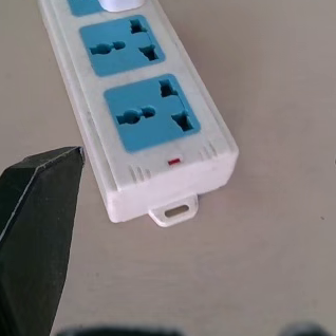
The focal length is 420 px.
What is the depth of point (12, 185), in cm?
7.2
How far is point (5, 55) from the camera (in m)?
0.239
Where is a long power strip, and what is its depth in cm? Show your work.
Pixel: (129, 79)
Endpoints: (67, 91), (184, 50)
Span in the image = √((184 − 67)² + (91 − 50)²) = 124 px
Real span ≈ 5.7 cm
Depth = focal length × real span / span in the image = 420 × 5.7 / 124 = 19.3 cm
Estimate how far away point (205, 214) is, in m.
0.202
